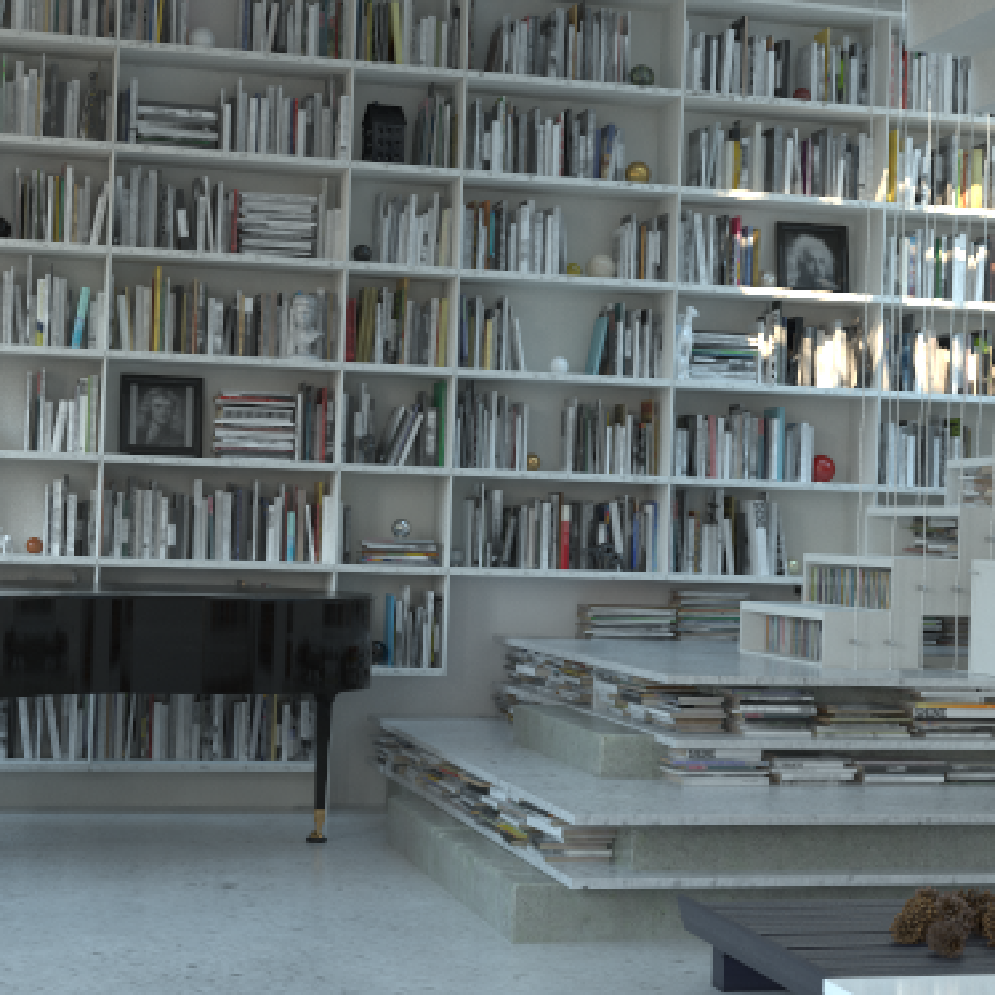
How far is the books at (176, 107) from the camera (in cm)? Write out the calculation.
Endpoints: (134, 106), (218, 108)
True span: about 31.0 cm
Apparent span = sqrt((218 - 134)^2 + (108 - 106)^2) = 84 px
Focal length: about 2360 px
Depth = focal length * true span / apparent span = 2360 * 31.0 / 84 = 871.0 cm
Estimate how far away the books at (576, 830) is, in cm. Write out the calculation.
Endpoints: (525, 824), (615, 838)
True span: about 24.4 cm
Apparent span = sqrt((615 - 525)^2 + (838 - 824)^2) = 91 px
Depth = focal length * true span / apparent span = 2360 * 24.4 / 91 = 632.8 cm
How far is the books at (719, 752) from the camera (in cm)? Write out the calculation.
Endpoints: (666, 753), (762, 753)
True span: about 28.0 cm
Apparent span = 762 - 666 = 96 px
Depth = focal length * true span / apparent span = 2360 * 28.0 / 96 = 688.3 cm
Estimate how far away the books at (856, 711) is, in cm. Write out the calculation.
Endpoints: (817, 712), (908, 712)
True span: about 27.7 cm
Apparent span = 908 - 817 = 91 px
Depth = focal length * true span / apparent span = 2360 * 27.7 / 91 = 718.4 cm
